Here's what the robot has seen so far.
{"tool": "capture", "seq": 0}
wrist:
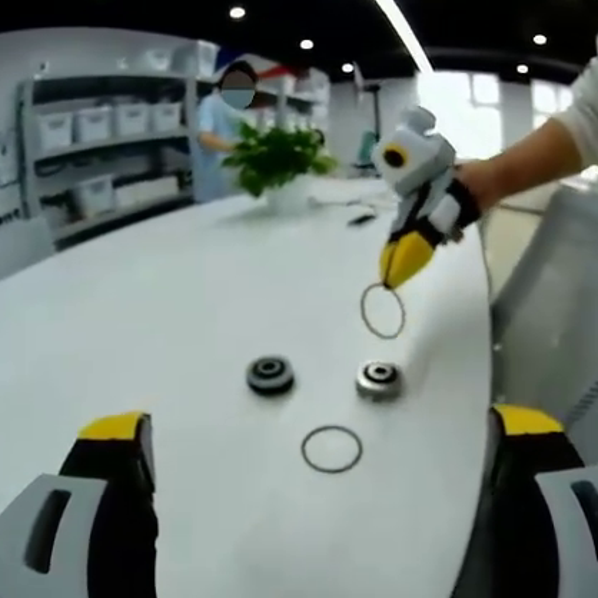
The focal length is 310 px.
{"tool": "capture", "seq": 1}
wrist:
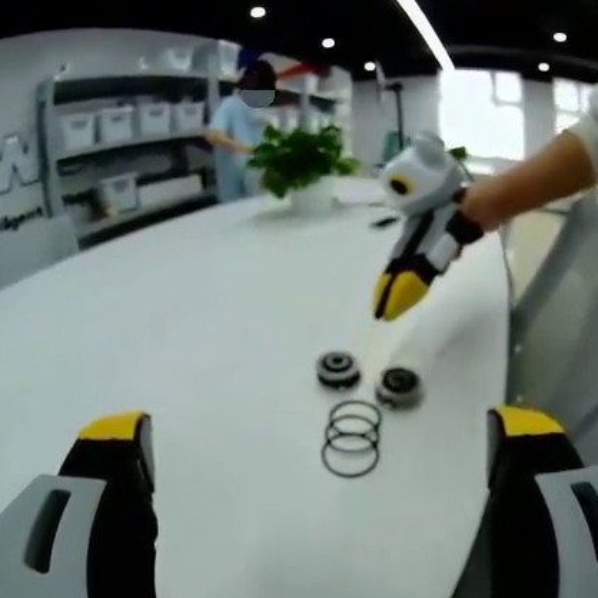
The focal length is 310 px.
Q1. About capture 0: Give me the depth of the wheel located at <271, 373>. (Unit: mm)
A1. Roughly 252 millimeters from the viewpoint.

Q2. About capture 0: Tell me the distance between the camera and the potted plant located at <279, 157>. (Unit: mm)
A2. The potted plant located at <279, 157> sits about 869 millimeters away.

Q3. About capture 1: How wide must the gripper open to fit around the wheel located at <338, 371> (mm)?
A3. Approximately 40 millimeters.

